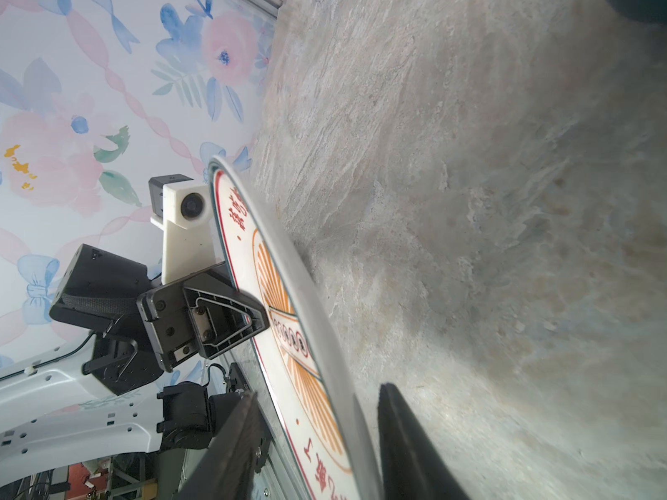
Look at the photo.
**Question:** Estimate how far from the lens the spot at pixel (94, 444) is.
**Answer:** ~13.7 in

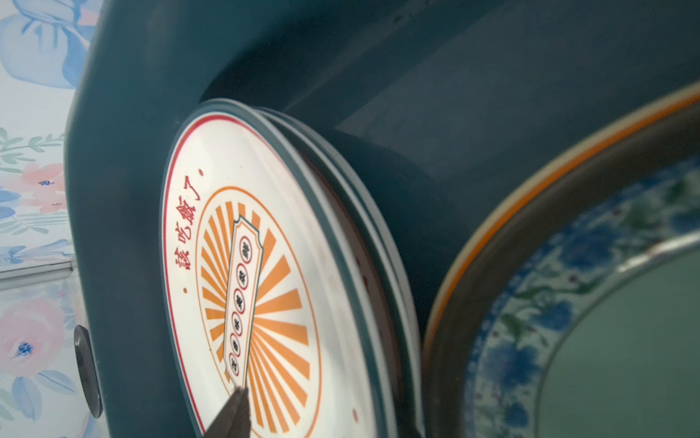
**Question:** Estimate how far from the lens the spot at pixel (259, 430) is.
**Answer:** ~5.3 in

